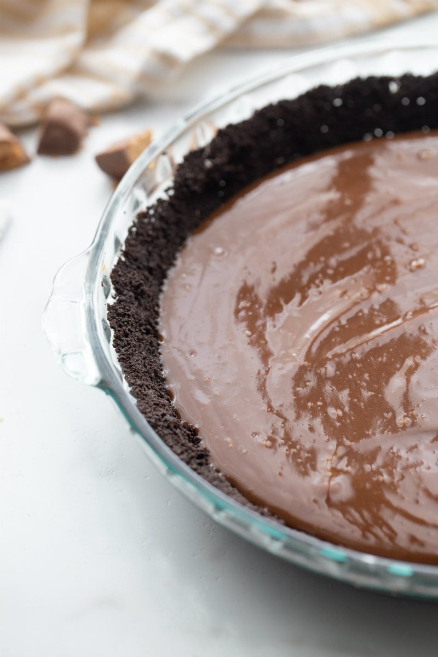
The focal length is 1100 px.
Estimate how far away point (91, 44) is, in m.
0.498
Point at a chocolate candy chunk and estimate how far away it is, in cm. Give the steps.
Position in the image: (122, 154)
Endpoints: (102, 169), (151, 133)
Apparent size = √((151 − 102)² + (169 − 133)²) = 61 px
Actual size ≈ 2.5 cm
Distance from the camera = focal length × actual size / apparent size = 1100 × 2.5 / 61 = 45.1 cm
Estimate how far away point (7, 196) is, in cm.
45.9
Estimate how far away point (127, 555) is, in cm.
36.0
